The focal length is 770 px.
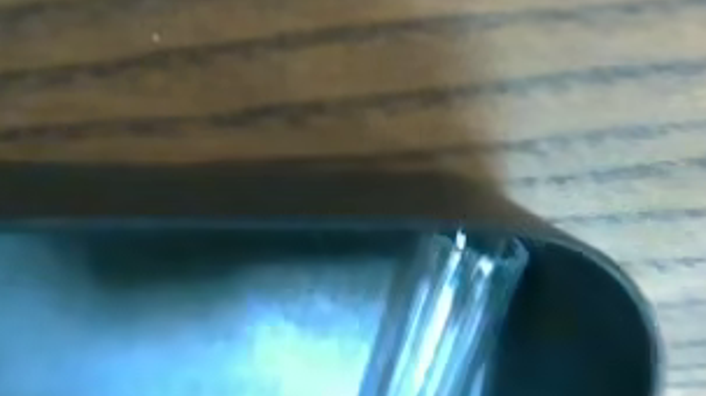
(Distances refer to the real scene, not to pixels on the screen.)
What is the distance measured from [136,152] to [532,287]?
6.7 cm

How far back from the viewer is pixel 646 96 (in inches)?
4.84

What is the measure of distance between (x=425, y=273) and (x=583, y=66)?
4.1cm

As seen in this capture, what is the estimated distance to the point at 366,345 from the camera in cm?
13.3

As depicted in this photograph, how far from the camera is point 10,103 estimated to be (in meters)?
0.117

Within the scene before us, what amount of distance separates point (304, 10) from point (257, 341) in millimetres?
56

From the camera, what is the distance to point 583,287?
0.364ft

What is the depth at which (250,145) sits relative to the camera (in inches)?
4.76

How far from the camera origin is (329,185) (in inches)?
4.87

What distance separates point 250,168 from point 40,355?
0.165 ft

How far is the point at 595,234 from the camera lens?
13.0 centimetres

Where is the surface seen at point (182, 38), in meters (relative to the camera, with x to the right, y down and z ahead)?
(-0.025, -0.023, 0.115)

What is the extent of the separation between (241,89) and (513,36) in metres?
0.042

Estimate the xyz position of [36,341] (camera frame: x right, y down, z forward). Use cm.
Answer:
(-5.5, 2.5, 13.0)

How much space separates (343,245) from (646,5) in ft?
0.196

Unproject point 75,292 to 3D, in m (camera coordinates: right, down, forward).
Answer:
(-0.047, 0.016, 0.127)

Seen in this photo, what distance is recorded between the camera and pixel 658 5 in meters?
0.119

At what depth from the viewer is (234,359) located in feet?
0.436
